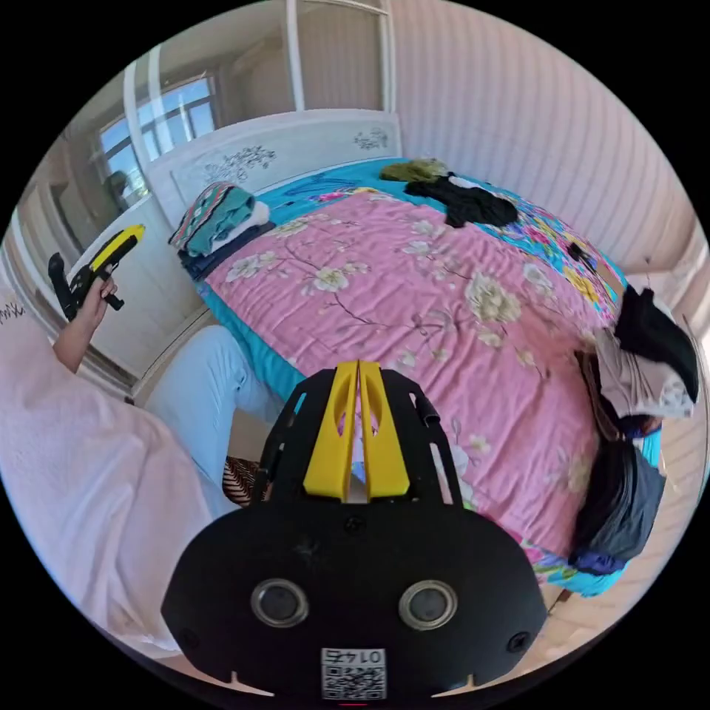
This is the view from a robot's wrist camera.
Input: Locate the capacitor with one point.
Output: I can't tell, because I don't see any capacitor.
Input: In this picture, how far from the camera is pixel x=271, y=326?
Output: 44.8 cm
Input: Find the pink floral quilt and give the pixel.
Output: x=415, y=294
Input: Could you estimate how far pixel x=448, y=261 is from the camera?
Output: 52.5 cm
